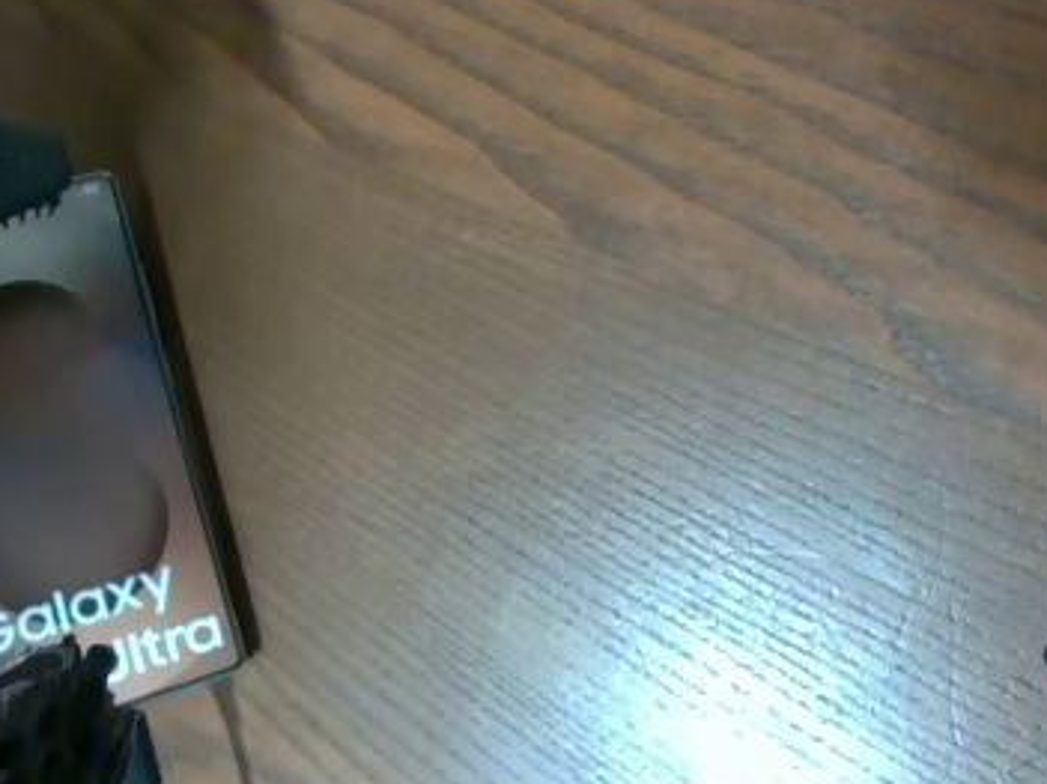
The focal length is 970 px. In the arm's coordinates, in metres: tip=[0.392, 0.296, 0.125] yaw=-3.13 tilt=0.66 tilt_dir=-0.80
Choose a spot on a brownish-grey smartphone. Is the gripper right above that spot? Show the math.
Brownish-grey smartphone: at (37, 394)
Spot straight below the gripper: (840, 526)
Error right in the picture ≈ -0.232 m
Error up in the picture ≈ 0.026 m
Picture right, in the arm's axes = (cos(yaw), sin(yaw)) = (cos(-3.13), sin(-3.13)) = (-1.000, -0.012)
Picture up, in the arm's axes = (-sin(yaw), cos(yaw)) = (0.012, -1.000)
Move = error right × picture right + error up × picture up = -0.232 × (-1.000, -0.012) + 0.026 × (0.012, -1.000) = (0.232, -0.023) m
Target = tip + move = (0.392, 0.296) + (0.232, -0.023) = (0.624, 0.273) m
Length of the move = √(0.232² + (-0.023)²) = 0.233 m
Lined up (within 0.02 m)? 0.233 ≥ 0.02, so no
